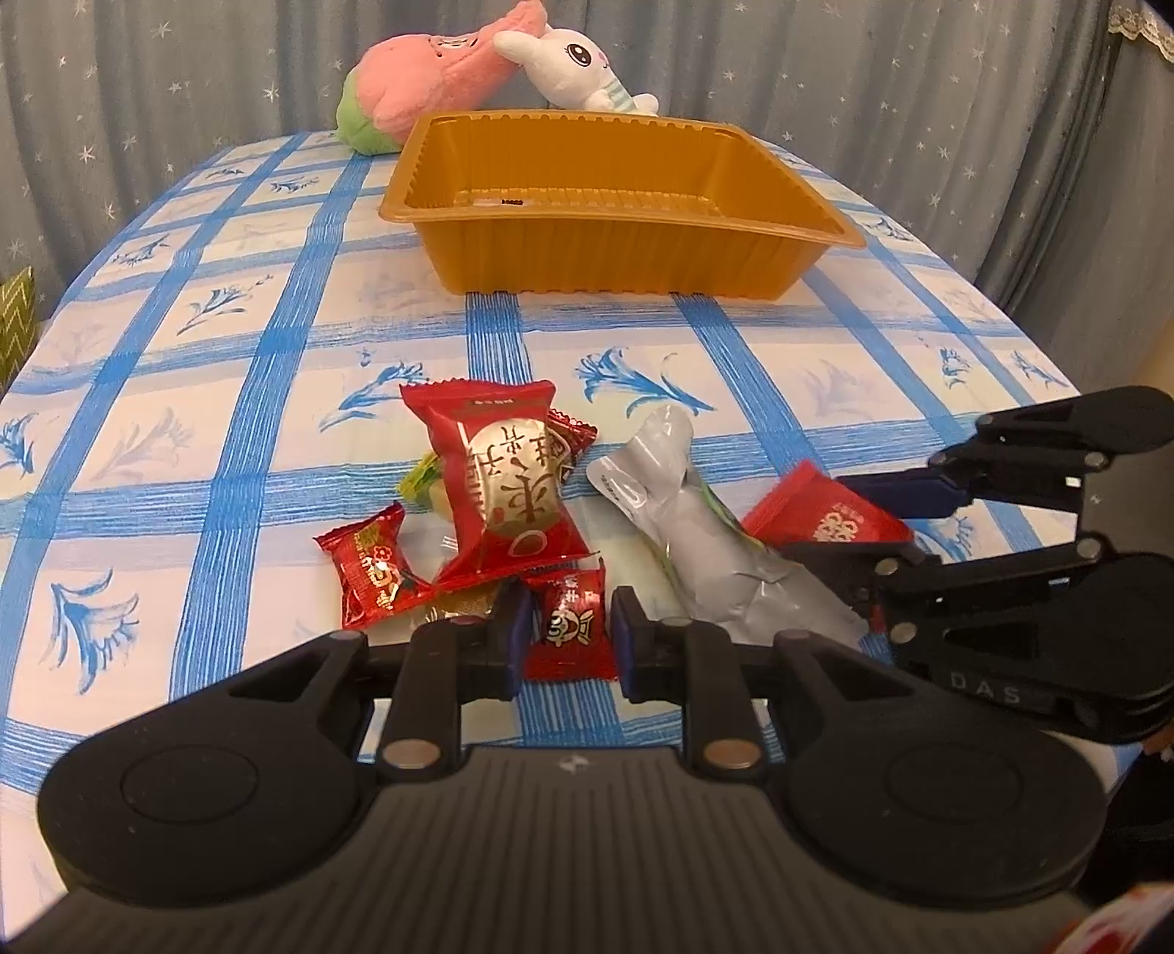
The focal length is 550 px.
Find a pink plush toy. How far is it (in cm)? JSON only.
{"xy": [413, 74], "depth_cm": 40.6}
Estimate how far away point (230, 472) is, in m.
0.195
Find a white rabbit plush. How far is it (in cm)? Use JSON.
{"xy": [564, 64], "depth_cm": 42.1}
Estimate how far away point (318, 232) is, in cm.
34.5
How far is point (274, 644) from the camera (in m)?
0.150
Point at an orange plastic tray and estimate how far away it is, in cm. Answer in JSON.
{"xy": [609, 177], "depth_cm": 40.2}
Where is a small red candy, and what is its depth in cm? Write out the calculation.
Position in the image: (577, 647)
Edges: (559, 570), (571, 678)
Size in the image = sqrt((571 - 559)**2 + (678 - 570)**2) = 109 px
Physical size ~ 3.2 cm
Depth = focal length * physical size / size in the image = 550 * 3.2 / 109 = 16.1 cm
